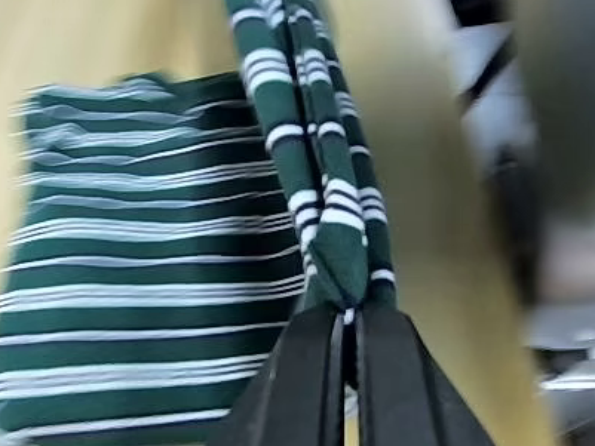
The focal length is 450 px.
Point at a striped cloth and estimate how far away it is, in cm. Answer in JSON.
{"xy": [306, 111], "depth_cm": 11.5}
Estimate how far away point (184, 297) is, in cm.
19.3
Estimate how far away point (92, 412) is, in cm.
17.5
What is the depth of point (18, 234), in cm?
22.9
